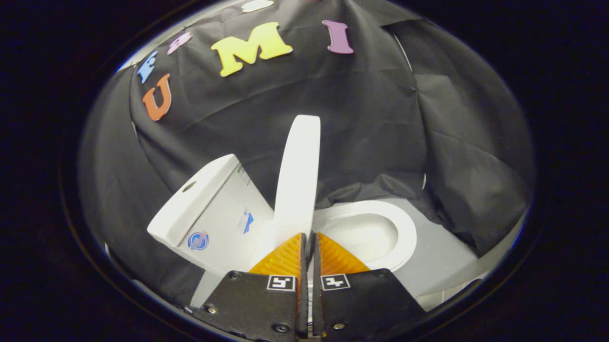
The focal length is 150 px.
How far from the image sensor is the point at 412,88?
0.567m

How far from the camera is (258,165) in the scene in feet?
3.184

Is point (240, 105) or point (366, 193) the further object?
point (366, 193)

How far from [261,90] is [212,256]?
837mm

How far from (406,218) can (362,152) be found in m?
0.635

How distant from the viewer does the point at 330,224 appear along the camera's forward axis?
0.475 meters

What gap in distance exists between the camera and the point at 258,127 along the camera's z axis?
80.8 cm

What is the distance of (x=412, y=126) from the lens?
772mm

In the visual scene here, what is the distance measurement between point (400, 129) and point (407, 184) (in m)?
0.483

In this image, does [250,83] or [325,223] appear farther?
[250,83]

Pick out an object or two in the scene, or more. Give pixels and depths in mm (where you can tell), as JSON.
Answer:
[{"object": "pale grey floor", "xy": [438, 256]}, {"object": "black cloth", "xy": [371, 123], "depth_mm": 833}]

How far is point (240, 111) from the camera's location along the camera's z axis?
0.730 metres

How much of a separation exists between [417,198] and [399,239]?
2.596ft

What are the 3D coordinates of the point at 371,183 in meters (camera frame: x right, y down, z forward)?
(0.472, 0.083, 1.091)

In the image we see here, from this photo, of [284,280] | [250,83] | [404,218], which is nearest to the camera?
[284,280]

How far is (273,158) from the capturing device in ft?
3.126

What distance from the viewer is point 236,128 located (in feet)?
2.580

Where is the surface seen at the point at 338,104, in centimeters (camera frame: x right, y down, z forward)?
(16.6, -44.1, 76.5)
